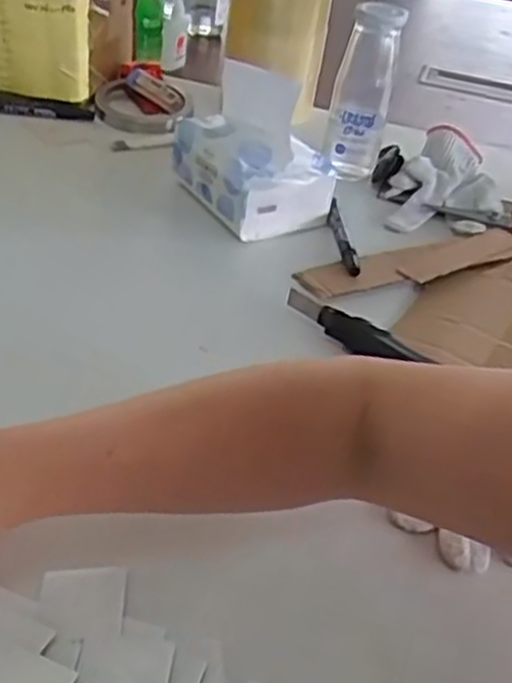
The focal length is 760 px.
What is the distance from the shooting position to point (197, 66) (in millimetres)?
1127

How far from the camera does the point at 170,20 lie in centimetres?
100.2

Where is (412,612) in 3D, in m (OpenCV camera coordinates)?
(0.085, 0.147, 0.418)

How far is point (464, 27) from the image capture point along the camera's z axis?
1.379m

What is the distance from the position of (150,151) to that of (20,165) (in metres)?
0.133

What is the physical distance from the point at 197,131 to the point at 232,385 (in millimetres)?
399

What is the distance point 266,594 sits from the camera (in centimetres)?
41.2

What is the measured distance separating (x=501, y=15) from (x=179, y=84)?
2.533 ft

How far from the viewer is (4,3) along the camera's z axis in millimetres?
782

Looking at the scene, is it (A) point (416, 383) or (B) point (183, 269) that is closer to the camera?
(A) point (416, 383)

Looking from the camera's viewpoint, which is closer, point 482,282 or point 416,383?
point 416,383

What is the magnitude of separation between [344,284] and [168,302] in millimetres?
148

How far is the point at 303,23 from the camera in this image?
863mm

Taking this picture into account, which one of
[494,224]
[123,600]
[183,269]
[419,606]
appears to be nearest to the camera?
[123,600]

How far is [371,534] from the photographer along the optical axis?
453 mm

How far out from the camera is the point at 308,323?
1.976 feet

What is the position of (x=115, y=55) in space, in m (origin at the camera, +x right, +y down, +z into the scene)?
(-0.166, -0.336, 0.900)

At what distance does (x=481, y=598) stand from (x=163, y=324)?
1.085 ft

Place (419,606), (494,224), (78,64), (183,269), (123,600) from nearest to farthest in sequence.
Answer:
(123,600)
(419,606)
(183,269)
(494,224)
(78,64)

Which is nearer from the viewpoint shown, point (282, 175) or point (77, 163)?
point (282, 175)

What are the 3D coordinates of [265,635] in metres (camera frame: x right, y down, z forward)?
(0.005, 0.151, 0.387)

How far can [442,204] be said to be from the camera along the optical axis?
779mm

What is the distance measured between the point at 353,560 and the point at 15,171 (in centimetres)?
51.4
